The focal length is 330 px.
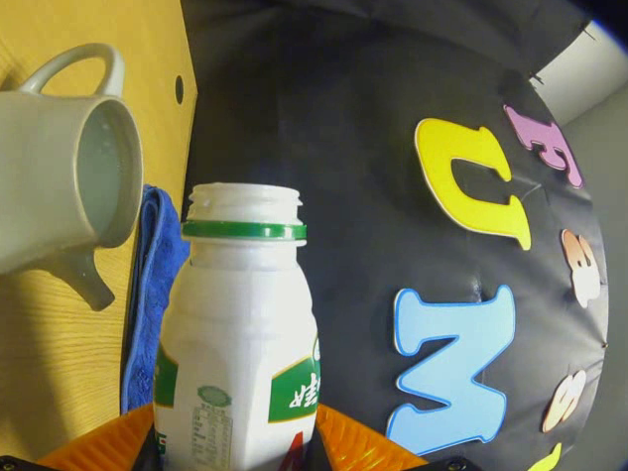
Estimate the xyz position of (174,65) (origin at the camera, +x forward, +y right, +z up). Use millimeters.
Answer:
(427, -208, 338)

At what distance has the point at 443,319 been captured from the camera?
1.685ft

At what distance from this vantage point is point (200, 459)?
0.074 metres

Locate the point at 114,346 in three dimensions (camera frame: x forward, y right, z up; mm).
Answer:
(205, -160, -103)

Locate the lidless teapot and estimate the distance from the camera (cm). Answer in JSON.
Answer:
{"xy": [30, 186], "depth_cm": 5.6}

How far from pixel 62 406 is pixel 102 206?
155 mm

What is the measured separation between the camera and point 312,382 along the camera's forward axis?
3.51 inches

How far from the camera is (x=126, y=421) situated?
86mm

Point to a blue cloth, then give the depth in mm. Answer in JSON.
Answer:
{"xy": [151, 300], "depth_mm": 252}

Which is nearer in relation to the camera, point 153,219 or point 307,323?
point 307,323

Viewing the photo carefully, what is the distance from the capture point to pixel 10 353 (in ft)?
0.285

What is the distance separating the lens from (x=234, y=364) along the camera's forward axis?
7.5cm

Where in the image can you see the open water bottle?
(238,380)

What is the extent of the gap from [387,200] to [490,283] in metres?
0.284

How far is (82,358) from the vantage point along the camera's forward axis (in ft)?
0.514

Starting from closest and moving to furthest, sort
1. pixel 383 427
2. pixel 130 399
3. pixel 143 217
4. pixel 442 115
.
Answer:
pixel 130 399 → pixel 143 217 → pixel 383 427 → pixel 442 115

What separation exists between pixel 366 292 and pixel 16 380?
1.566 ft

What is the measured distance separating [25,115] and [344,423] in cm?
16.7

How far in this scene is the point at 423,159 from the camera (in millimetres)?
602

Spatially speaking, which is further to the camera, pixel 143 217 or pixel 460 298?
pixel 460 298
